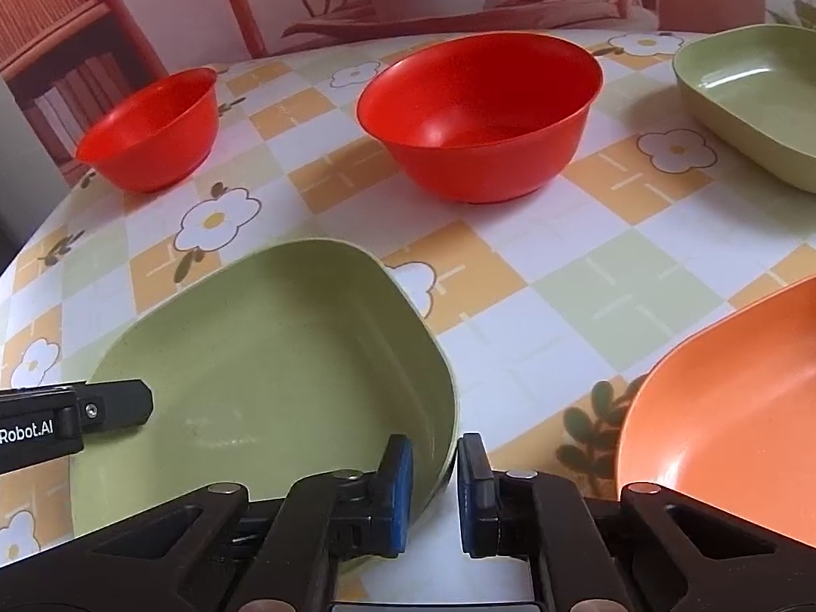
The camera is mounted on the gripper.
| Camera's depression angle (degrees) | 46 |
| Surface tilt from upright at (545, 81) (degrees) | 26 |
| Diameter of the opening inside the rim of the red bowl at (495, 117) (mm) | 109 |
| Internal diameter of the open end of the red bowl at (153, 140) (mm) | 108 |
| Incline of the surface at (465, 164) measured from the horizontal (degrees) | 69 |
